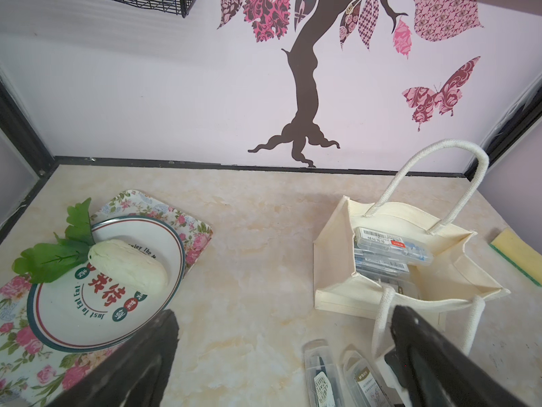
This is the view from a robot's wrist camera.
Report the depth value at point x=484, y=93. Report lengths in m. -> 0.555 m
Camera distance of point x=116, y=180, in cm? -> 50.2 cm
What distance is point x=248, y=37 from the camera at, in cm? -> 41.8 cm
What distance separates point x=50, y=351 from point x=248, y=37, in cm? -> 53.8 cm
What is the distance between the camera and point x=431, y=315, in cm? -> 40.6 cm
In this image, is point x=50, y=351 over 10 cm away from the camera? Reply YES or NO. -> YES
